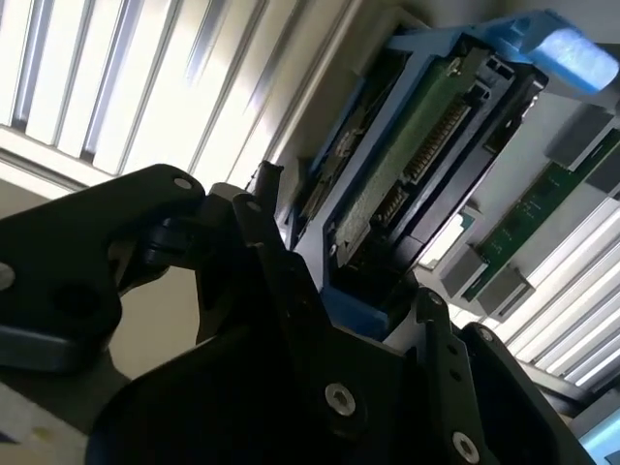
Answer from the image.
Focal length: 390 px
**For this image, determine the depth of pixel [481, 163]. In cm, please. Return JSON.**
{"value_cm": 8.8}

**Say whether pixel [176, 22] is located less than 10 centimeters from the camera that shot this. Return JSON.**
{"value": false}

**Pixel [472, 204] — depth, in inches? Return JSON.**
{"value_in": 10.1}

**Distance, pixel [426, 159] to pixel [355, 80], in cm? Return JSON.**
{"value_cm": 14.4}

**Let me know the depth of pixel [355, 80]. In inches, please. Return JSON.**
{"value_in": 8.5}

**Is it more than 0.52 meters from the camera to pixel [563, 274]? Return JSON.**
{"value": false}

